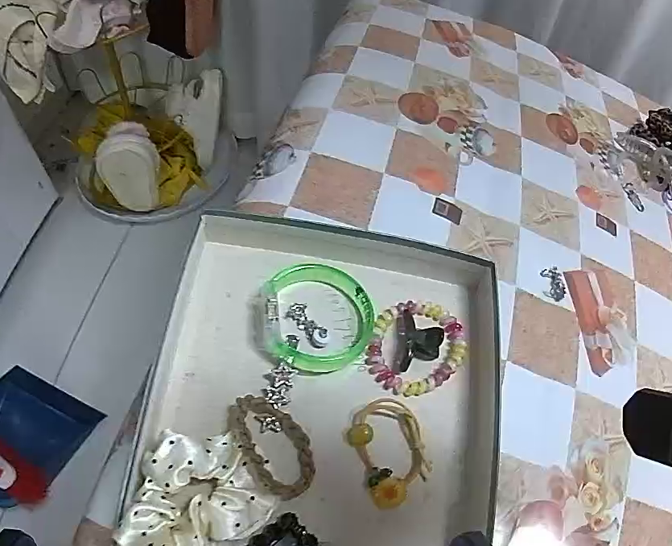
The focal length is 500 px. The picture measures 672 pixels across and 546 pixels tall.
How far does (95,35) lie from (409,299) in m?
0.66

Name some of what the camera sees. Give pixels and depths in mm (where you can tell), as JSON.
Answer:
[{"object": "open grey tray", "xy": [484, 407], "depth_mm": 303}, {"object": "braided tie", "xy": [302, 467]}, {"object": "beaded bracelet", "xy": [456, 358]}, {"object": "yellow hair tie", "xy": [386, 479]}, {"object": "cream dotted scrunchie", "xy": [181, 503], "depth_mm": 245}, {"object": "green bangle", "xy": [318, 270]}]

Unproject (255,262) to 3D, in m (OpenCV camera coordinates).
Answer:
(-0.058, -0.008, 0.358)

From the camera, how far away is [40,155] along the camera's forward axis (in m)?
1.15

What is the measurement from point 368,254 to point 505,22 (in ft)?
2.37

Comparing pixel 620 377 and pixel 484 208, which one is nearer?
pixel 620 377

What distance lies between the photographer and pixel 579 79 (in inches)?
23.68

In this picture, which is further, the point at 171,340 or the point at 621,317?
the point at 621,317

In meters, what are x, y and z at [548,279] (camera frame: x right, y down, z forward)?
(0.180, -0.003, 0.396)

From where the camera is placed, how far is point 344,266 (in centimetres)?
36.6

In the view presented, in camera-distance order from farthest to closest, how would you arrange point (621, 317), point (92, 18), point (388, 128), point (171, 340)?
1. point (92, 18)
2. point (388, 128)
3. point (621, 317)
4. point (171, 340)

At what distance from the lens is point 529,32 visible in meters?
0.80

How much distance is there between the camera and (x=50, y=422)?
0.79 meters

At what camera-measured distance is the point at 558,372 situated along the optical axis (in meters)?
0.35

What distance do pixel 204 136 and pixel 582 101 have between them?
76.4cm

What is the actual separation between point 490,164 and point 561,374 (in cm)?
20.8

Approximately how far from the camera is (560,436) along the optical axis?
0.32 meters

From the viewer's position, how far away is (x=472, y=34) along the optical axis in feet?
2.00
